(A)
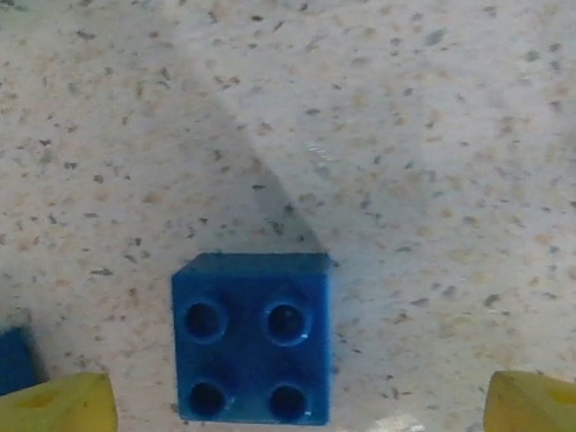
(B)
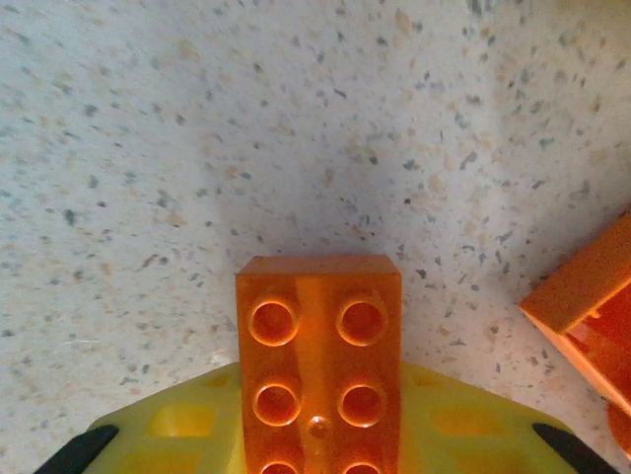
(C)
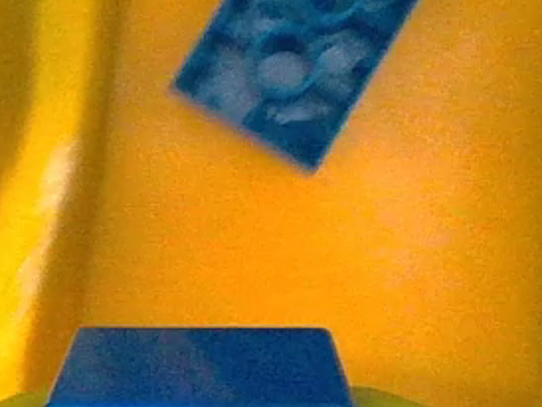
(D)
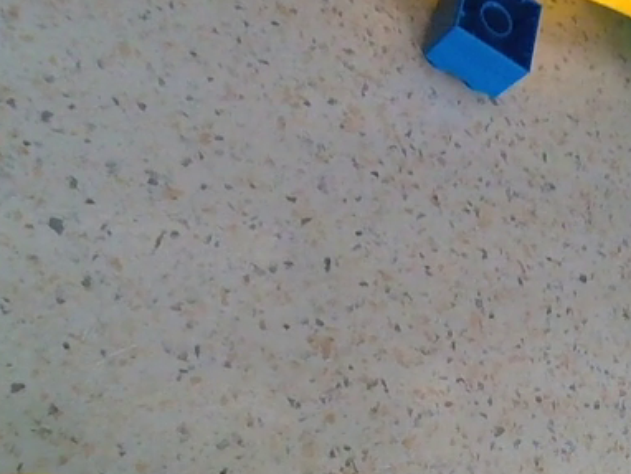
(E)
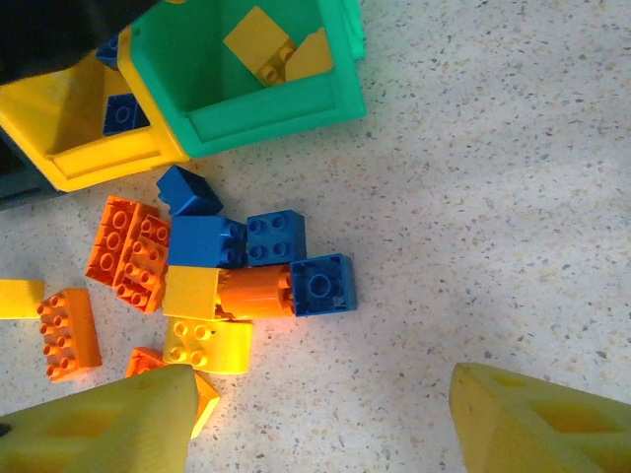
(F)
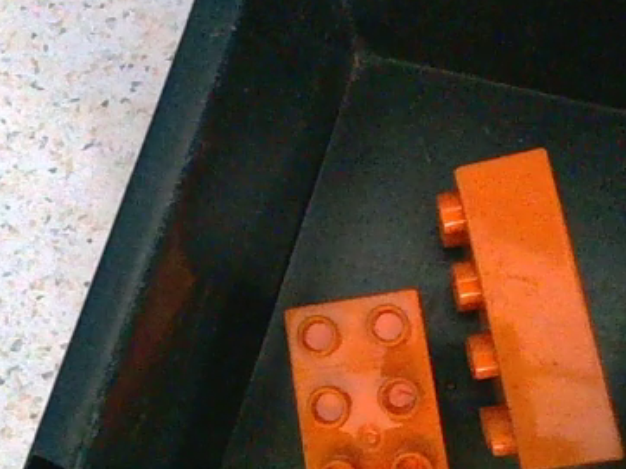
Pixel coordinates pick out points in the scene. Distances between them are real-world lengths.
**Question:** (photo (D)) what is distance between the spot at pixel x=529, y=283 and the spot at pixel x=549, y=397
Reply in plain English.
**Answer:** About 0.040 m, straight-line.

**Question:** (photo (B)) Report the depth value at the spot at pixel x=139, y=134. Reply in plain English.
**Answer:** The spot at pixel x=139, y=134 sits about 0.099 m away.

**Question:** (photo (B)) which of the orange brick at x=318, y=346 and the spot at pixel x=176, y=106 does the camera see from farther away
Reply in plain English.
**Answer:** The spot at pixel x=176, y=106 sits farther back.

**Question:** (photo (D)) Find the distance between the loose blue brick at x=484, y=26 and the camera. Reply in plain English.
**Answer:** Somewhere near 0.215 m.

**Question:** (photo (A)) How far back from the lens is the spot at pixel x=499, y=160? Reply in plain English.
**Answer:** Estimated at 0.115 m.

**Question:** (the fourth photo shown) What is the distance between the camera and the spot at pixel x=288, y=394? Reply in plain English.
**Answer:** I'd say 0.175 m.

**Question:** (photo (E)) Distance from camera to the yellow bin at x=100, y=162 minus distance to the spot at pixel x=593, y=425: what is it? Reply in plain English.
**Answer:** Close to 0.206 m.

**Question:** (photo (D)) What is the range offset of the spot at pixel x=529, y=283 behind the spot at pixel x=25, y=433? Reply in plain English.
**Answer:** Something like 0.071 m.

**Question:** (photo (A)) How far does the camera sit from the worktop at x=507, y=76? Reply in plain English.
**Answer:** It's roughly 0.112 m from the lens.

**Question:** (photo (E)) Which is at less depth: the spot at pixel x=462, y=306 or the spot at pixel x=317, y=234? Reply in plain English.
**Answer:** Closer: the spot at pixel x=462, y=306

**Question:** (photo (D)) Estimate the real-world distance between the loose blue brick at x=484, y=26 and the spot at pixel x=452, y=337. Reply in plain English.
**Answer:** My estimate is 0.104 m.

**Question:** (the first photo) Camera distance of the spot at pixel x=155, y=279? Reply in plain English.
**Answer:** 0.128 m from the camera.

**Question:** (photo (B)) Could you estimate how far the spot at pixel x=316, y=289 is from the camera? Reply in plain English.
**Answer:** I'd say 0.072 m.

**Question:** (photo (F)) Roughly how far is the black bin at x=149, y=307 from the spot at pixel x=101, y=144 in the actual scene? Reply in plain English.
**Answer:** Straight line: 0.107 m.

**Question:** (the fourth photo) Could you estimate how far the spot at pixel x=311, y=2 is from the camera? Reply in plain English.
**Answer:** The spot at pixel x=311, y=2 sits about 0.216 m away.

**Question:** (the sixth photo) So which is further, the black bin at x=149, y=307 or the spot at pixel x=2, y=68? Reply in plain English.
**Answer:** the spot at pixel x=2, y=68

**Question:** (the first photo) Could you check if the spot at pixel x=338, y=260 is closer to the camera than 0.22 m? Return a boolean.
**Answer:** true

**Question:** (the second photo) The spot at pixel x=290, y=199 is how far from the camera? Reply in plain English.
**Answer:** Depth: 0.097 m.

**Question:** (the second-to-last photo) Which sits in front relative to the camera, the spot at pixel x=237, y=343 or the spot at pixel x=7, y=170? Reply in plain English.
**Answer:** the spot at pixel x=237, y=343

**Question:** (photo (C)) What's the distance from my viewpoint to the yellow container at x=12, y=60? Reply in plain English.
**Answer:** The camera is 0.105 m from the yellow container at x=12, y=60.

